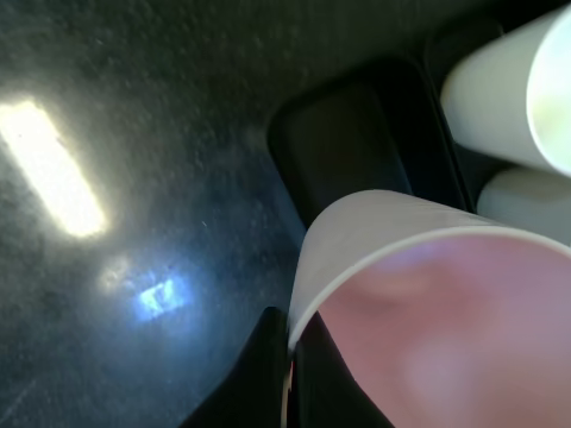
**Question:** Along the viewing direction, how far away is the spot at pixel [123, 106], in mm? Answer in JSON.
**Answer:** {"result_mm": 215}

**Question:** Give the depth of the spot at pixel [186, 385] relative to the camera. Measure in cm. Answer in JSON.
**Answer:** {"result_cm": 25.2}

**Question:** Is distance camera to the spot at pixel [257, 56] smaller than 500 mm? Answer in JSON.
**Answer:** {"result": true}

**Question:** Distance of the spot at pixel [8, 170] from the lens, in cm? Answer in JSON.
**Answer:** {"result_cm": 20.8}

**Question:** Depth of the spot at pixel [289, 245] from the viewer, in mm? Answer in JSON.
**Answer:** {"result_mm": 250}

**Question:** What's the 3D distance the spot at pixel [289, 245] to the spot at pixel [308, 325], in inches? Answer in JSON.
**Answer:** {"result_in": 6.6}

